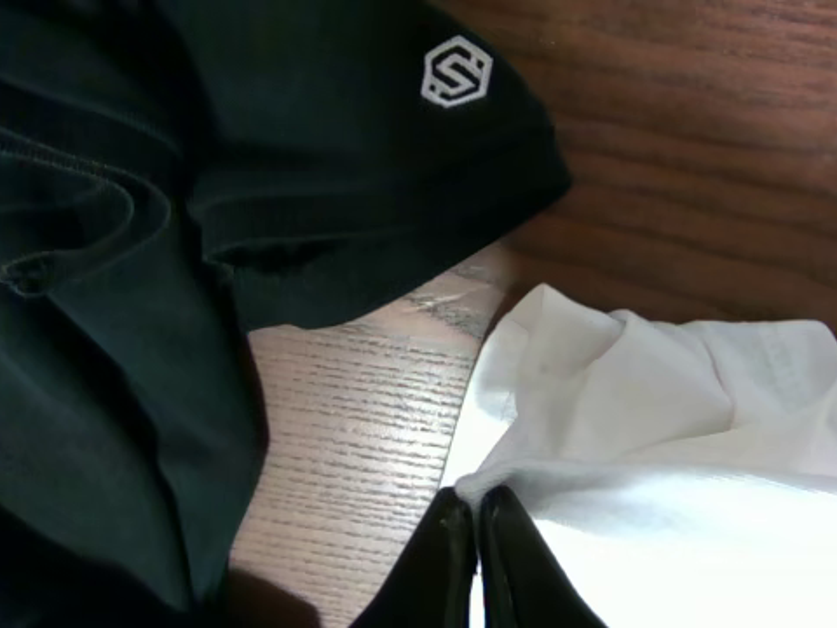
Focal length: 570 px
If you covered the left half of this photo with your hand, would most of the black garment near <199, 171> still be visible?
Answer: no
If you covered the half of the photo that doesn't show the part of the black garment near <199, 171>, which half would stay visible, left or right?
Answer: left
